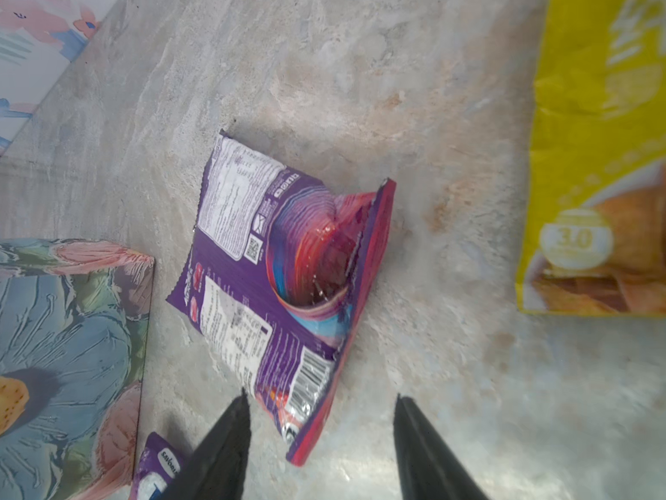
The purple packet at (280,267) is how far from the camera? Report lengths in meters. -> Looks like 0.137 meters.
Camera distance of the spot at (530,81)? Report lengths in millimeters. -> Estimated at 126 millimeters.
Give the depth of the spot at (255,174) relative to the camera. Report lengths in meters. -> 0.159 meters, roughly.
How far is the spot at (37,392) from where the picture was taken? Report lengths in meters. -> Roughly 0.174 meters.
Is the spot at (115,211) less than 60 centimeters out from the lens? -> Yes.
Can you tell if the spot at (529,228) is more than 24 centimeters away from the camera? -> No.
